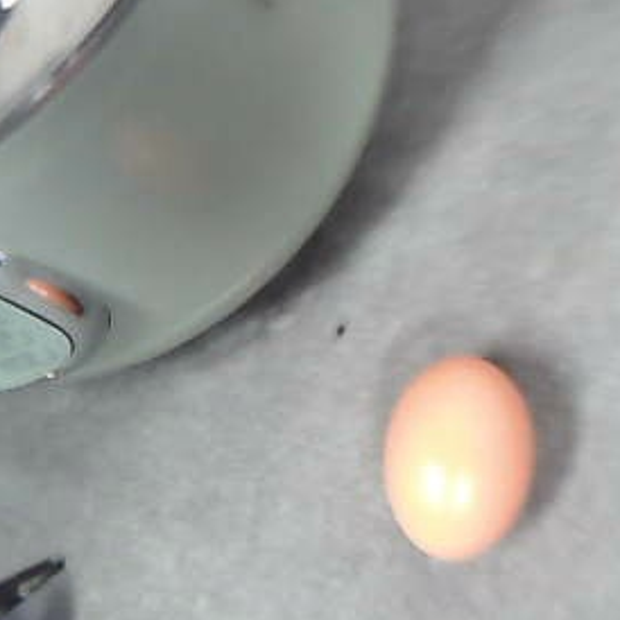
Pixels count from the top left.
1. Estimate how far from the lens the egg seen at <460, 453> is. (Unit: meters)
The depth is 0.281 m.
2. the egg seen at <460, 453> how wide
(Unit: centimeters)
4.3 cm
